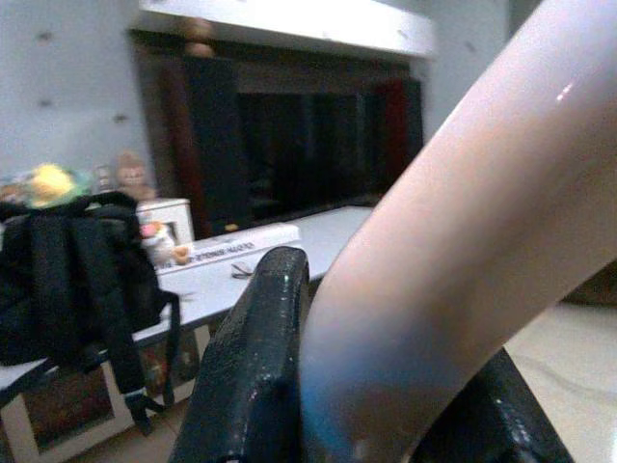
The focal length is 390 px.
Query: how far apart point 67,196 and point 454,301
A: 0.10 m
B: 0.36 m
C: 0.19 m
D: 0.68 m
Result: D: 0.68 m
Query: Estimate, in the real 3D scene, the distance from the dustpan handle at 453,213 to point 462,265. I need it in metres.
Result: 0.01 m
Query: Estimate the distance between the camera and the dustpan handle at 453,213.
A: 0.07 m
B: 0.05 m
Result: A: 0.07 m
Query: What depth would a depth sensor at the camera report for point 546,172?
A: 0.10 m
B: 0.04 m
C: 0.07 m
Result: C: 0.07 m
